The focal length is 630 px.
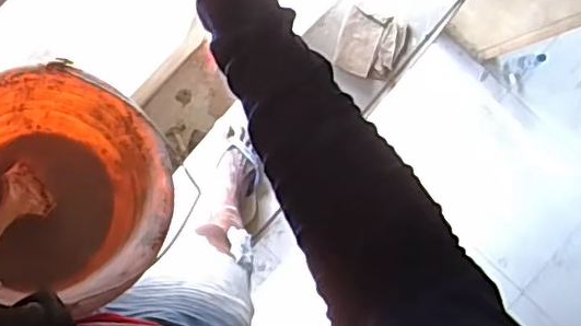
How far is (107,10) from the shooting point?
5.858ft

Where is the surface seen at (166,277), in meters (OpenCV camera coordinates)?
(-0.146, 0.134, 0.732)

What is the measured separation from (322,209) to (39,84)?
13.62 inches

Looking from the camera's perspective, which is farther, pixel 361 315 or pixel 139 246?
pixel 139 246

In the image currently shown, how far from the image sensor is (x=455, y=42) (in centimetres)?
270.2

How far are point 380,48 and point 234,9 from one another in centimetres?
114.2

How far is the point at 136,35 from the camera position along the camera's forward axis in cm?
180.3

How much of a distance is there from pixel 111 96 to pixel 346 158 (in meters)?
0.32

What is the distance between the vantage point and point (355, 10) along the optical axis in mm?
1511

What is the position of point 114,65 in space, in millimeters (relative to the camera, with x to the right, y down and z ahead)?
(-517, -288, 1791)

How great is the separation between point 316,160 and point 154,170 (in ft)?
0.87

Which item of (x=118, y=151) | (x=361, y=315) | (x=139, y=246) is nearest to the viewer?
(x=361, y=315)

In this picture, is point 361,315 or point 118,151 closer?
point 361,315

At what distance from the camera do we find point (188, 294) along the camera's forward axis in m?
0.68

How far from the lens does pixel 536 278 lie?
279.5cm

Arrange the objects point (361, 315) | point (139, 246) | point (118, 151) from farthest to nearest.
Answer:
point (118, 151) > point (139, 246) > point (361, 315)

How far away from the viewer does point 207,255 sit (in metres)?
0.81

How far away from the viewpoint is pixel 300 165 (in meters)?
0.42

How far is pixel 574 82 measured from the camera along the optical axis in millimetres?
2767

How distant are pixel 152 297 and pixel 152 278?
61mm

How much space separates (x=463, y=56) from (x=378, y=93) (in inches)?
51.48

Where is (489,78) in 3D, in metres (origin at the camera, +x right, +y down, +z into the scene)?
(0.770, -0.342, 2.744)
